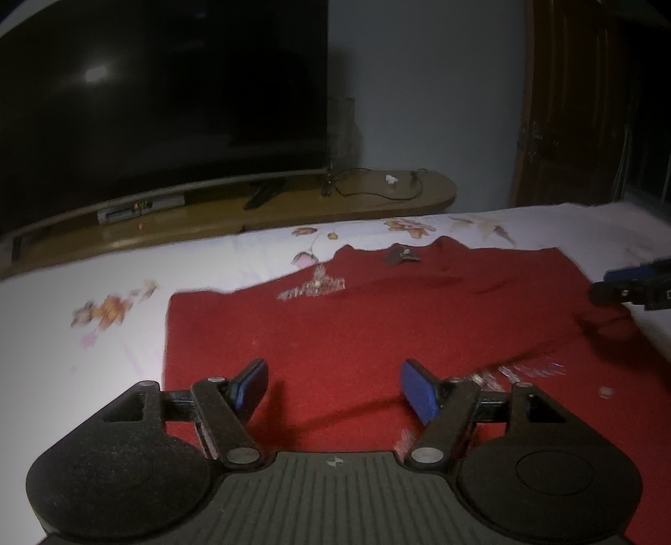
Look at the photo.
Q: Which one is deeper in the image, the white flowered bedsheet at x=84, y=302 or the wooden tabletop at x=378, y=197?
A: wooden tabletop
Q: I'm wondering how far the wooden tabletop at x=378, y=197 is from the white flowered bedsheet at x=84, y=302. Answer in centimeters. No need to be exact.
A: 74
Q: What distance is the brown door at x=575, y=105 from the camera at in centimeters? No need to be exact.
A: 104
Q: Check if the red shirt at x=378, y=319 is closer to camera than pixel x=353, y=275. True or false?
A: true
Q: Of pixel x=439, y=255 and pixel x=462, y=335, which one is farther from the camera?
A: pixel x=439, y=255
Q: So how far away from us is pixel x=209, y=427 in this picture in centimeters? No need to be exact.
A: 7
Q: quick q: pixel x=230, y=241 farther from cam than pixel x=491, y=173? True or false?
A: false
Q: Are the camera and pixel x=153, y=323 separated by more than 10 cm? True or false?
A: true
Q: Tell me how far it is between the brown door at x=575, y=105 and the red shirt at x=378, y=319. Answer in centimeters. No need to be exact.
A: 172
